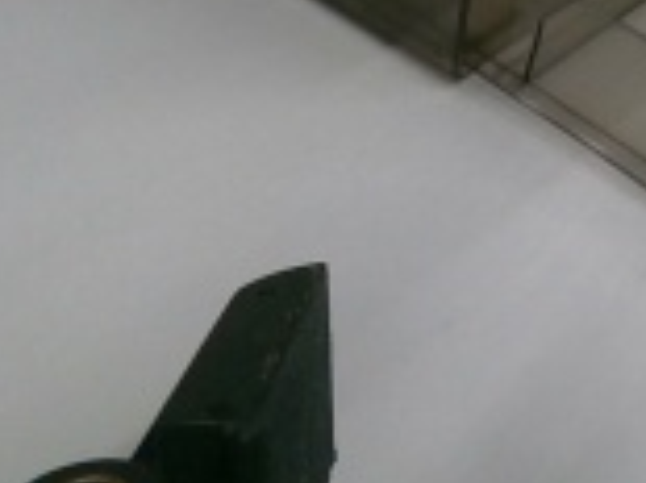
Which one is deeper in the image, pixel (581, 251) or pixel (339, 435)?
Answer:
Pixel (581, 251) lies farther out.
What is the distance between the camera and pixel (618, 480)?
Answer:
Around 14.9 cm.
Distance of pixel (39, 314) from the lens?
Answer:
Roughly 17.1 cm from the viewpoint.
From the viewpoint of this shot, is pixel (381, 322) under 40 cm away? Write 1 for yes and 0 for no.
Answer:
1
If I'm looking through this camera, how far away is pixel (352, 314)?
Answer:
Roughly 17.1 cm from the viewpoint.
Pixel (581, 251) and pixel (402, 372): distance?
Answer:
Roughly 4.9 cm in a straight line.
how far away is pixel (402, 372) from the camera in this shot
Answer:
About 16.3 cm from the camera.
